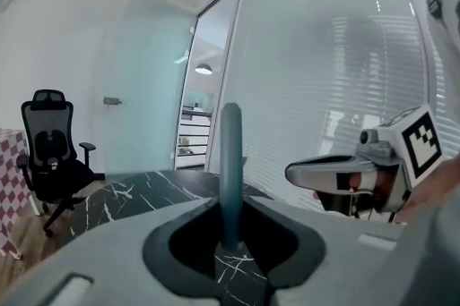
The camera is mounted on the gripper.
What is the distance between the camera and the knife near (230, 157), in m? 0.095m.
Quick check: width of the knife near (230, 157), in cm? 1.6cm.
